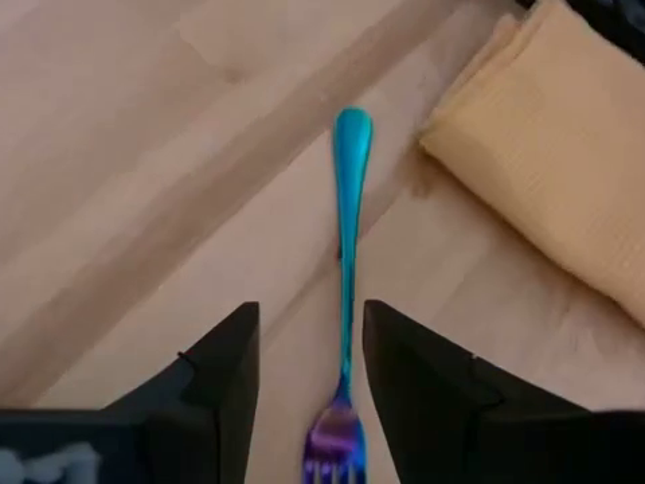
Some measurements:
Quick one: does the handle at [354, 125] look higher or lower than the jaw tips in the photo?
Higher.

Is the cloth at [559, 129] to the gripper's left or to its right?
right

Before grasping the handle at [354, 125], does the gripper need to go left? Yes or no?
No.

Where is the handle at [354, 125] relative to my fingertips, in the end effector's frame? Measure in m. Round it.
0.03 right, then 0.04 up, then 0.12 forward

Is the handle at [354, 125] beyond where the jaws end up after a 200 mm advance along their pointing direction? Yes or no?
No.

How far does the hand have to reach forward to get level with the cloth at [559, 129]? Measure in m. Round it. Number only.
0.12

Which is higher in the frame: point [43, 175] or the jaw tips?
Point [43, 175].

